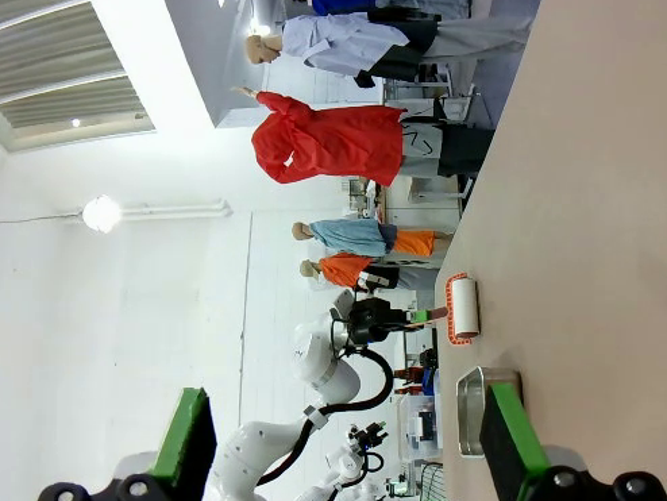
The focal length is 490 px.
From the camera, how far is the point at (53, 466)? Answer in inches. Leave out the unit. 154.8
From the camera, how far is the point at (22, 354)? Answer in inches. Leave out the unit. 163.3
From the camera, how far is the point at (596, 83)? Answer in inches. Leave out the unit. 15.3
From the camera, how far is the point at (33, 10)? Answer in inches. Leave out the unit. 131.1
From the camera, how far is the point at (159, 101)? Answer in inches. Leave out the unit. 162.5
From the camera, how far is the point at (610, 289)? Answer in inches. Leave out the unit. 14.8
